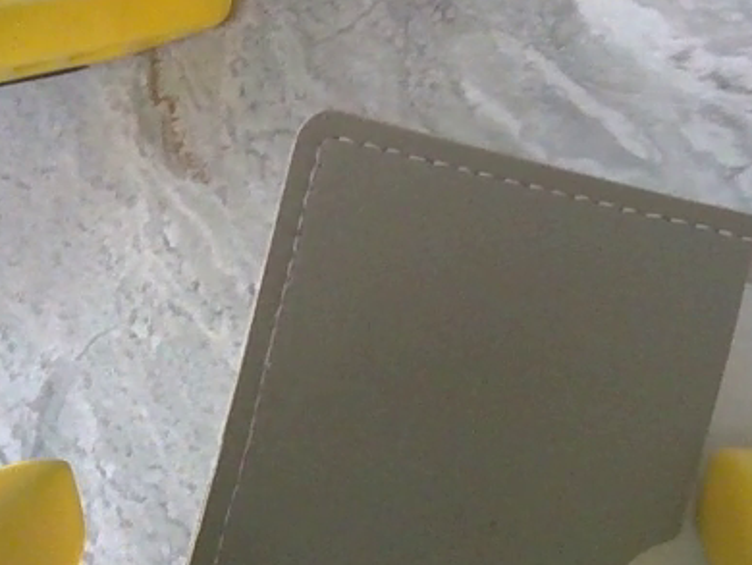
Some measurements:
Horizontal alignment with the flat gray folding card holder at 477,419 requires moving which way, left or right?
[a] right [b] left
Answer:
[a]
